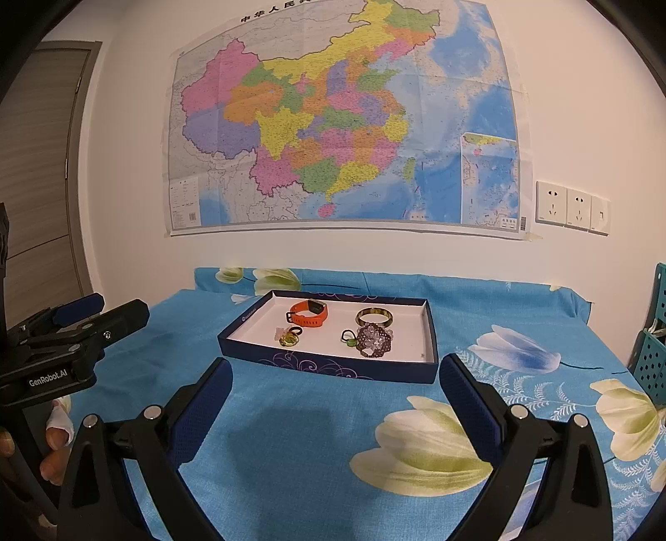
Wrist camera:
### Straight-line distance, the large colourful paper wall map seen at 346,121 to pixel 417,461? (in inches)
21.8 inches

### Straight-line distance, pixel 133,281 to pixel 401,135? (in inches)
41.3 inches

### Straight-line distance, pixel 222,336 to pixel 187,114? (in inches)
25.3 inches

